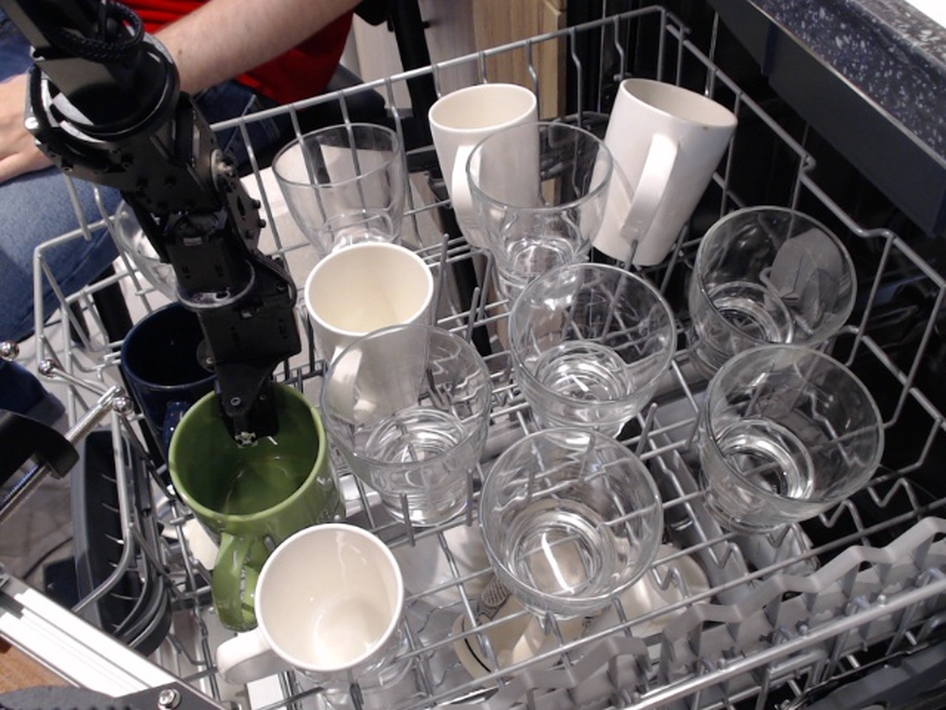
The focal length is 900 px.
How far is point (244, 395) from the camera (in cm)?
46.2
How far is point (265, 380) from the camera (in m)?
0.49
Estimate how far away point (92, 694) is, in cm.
26.6
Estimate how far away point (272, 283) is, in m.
0.46
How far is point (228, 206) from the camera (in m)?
0.41
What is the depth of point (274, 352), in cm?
48.2
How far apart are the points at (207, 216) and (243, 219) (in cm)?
1.7
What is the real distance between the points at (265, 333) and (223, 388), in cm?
3.5
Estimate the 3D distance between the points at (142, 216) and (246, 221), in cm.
4.8
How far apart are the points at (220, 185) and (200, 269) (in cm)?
5.3
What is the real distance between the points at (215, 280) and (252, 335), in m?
0.04
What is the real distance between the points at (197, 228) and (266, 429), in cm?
13.7
